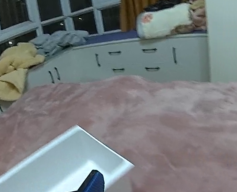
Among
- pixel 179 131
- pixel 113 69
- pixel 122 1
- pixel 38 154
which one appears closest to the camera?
pixel 38 154

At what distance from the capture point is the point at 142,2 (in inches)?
77.58

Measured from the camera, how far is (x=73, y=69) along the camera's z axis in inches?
85.44

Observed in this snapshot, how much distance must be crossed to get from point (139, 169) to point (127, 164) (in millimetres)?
121

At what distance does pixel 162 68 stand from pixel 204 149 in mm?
1338

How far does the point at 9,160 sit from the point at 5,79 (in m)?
1.106

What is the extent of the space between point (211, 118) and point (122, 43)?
1418 mm

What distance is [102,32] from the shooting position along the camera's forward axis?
8.573 ft

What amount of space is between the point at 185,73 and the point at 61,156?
140.2 centimetres

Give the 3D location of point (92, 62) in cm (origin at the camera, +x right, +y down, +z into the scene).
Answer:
(-27.3, -34.4, 209.1)

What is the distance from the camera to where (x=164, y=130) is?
53.3cm

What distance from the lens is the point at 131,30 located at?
2258mm

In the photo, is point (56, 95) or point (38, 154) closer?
point (38, 154)

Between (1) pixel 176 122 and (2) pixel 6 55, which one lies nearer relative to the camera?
(1) pixel 176 122

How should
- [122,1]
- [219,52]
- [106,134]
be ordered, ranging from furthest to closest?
[122,1], [219,52], [106,134]

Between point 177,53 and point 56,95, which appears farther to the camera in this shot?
point 177,53

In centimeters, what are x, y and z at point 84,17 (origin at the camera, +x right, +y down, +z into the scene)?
(-52.0, -107.6, 269.7)

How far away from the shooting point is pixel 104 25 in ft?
8.445

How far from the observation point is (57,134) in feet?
1.877

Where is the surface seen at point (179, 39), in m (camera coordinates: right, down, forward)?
(0.459, -0.451, 1.511)

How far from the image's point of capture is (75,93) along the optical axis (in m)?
0.874

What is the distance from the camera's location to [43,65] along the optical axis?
1.836 metres

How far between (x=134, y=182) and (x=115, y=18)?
2.350 m
